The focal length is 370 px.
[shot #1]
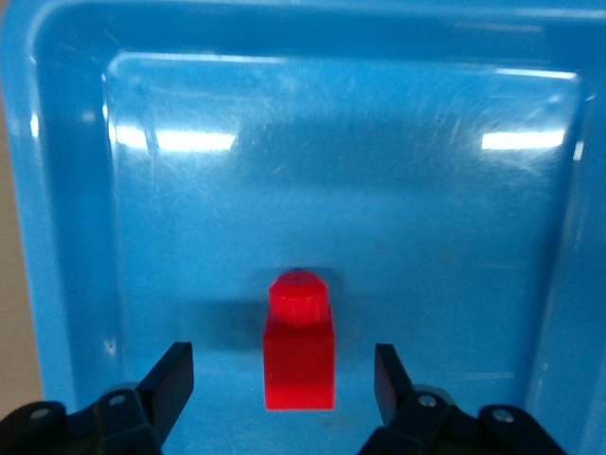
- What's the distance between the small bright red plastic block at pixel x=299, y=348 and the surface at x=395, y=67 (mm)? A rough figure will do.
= 128
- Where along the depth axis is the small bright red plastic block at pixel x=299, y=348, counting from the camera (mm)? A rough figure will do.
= 153
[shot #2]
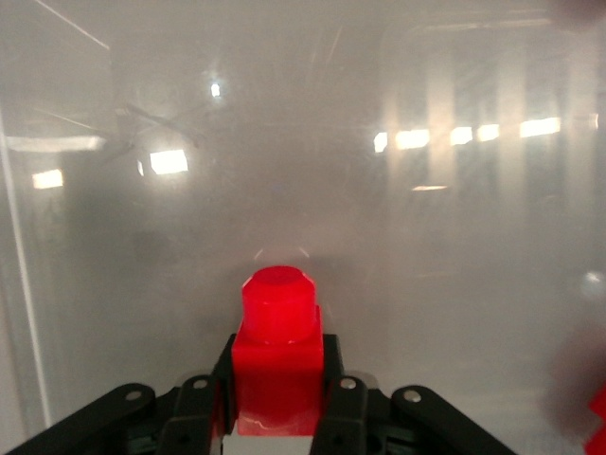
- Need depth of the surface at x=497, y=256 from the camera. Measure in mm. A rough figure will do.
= 163
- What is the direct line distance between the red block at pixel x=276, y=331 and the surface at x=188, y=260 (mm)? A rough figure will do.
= 56
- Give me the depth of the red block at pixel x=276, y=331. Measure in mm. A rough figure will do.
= 126
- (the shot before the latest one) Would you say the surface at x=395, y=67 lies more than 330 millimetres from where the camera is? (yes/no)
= No
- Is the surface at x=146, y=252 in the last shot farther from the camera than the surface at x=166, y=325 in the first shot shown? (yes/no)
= No
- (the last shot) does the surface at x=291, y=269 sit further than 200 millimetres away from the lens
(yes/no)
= No
